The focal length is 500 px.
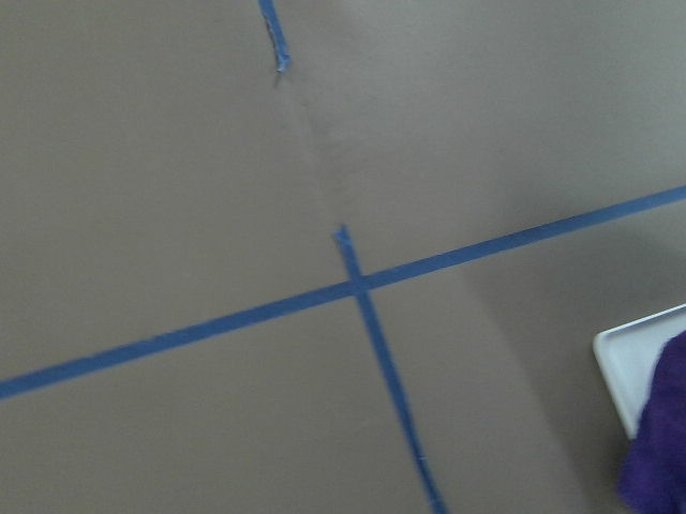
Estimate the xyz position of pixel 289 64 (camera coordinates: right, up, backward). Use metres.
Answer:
(-0.038, 0.137, -0.350)

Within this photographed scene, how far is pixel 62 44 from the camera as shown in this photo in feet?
1.07

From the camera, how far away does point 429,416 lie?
12.36 inches

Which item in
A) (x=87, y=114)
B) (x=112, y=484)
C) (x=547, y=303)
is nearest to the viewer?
(x=112, y=484)

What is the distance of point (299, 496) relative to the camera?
0.29 meters

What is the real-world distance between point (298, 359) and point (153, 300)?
9.5 cm

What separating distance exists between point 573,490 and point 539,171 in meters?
0.22

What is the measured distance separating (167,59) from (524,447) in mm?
347

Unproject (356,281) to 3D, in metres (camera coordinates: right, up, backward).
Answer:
(0.008, -0.014, -0.325)

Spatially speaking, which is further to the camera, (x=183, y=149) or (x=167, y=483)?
(x=183, y=149)

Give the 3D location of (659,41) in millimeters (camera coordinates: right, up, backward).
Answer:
(261, 181, -409)

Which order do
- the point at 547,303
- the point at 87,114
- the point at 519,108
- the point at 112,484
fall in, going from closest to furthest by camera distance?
1. the point at 112,484
2. the point at 87,114
3. the point at 547,303
4. the point at 519,108

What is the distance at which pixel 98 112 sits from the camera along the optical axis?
1.053ft

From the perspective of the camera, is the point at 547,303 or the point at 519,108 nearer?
the point at 547,303

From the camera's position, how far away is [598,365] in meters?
0.34

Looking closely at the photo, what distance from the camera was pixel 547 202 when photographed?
1.181ft

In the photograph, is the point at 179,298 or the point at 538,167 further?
the point at 538,167

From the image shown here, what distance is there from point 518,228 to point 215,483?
0.841 feet

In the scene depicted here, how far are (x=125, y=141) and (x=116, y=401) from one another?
161mm

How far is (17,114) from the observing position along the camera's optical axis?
12.31 inches

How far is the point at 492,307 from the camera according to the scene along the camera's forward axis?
0.34 meters

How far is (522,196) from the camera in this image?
0.36 metres

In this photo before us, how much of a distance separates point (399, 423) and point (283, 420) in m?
0.07
